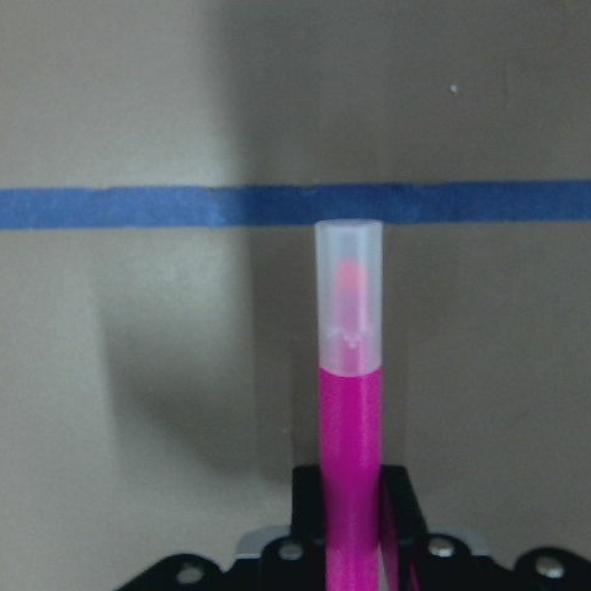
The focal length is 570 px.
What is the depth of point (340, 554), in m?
0.112
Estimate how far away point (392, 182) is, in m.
0.141
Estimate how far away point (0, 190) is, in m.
0.137
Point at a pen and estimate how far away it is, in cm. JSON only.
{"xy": [346, 243], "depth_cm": 13.3}
